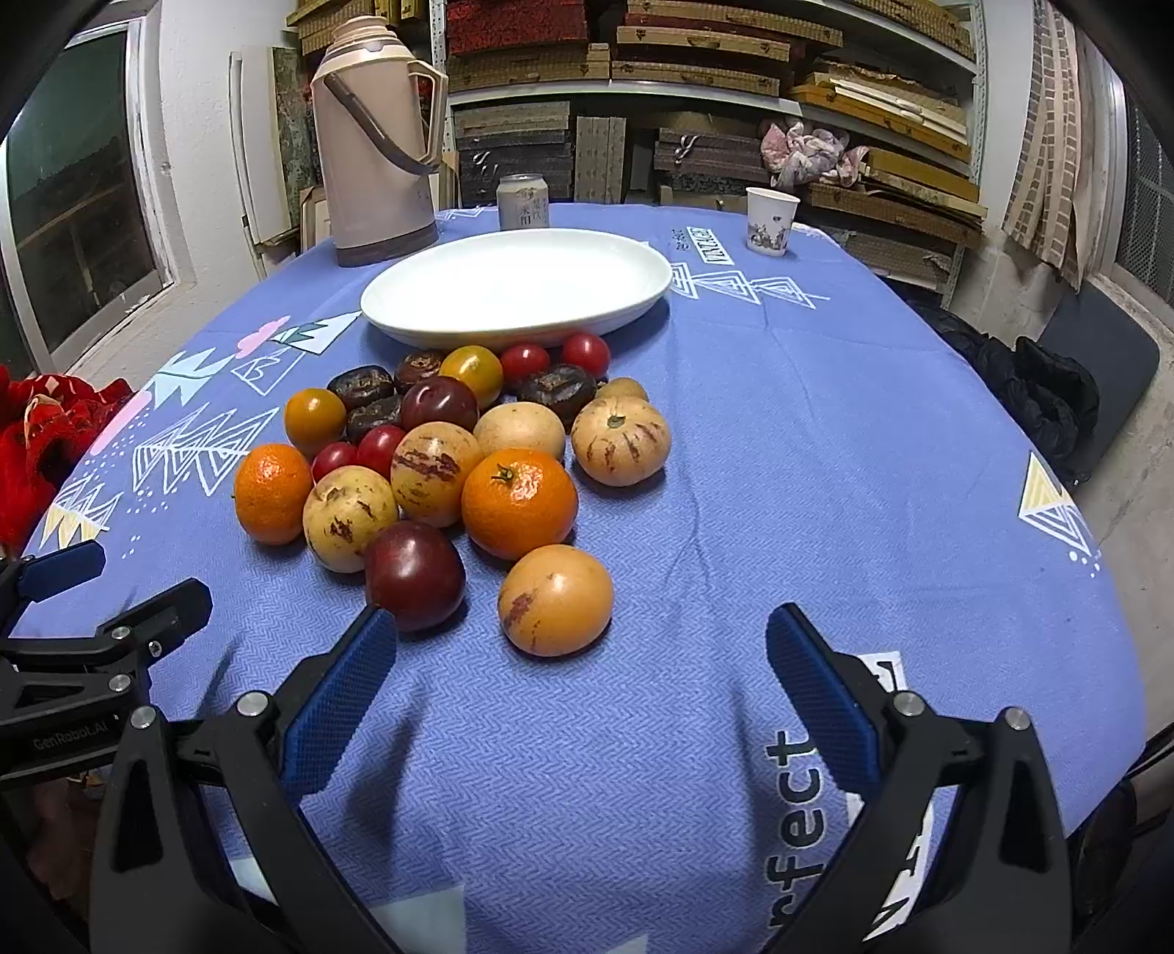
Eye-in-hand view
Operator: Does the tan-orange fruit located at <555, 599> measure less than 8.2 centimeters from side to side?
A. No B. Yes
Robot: B
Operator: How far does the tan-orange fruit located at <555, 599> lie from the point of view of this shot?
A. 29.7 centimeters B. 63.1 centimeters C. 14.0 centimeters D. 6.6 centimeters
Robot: C
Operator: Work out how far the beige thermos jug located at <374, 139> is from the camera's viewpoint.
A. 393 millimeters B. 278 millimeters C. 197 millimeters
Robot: A
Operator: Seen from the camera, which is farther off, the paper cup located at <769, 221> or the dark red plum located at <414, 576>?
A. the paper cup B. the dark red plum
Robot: A
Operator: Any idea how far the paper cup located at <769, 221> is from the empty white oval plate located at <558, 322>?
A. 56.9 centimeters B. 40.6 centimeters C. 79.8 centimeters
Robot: B
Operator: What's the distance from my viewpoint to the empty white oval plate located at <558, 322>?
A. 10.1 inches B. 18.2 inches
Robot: A
